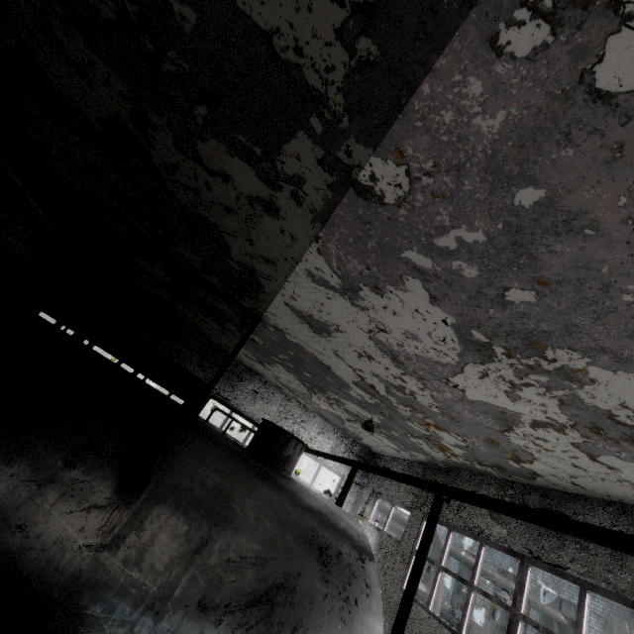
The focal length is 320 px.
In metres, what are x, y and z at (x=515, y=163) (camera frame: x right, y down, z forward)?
(1.81, -1.39, 2.88)

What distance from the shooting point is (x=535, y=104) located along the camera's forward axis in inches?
98.0

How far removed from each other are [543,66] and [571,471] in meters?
8.33

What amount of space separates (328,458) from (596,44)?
23.1ft

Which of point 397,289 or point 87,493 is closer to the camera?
point 87,493

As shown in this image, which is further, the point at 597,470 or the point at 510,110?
the point at 597,470

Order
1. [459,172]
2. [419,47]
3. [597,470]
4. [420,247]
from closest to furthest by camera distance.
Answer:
[419,47], [459,172], [420,247], [597,470]

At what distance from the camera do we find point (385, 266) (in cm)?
485

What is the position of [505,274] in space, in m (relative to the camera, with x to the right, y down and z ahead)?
(2.31, -0.52, 3.89)

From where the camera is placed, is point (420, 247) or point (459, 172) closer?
point (459, 172)

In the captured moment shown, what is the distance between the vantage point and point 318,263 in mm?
5652

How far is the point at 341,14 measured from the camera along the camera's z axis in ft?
8.69

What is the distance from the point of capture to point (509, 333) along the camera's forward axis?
4660 mm

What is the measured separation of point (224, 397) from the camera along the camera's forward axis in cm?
1519

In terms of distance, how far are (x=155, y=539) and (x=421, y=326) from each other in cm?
471

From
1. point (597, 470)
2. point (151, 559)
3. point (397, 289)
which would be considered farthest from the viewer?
point (597, 470)

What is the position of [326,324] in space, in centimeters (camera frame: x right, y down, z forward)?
(22, 18, 747)

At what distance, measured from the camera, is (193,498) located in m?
2.78

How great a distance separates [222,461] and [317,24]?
4253mm

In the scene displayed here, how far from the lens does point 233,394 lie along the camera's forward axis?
1537cm

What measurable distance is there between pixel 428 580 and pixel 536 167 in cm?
4967

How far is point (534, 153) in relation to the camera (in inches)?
108

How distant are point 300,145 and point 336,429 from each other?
15.1 meters
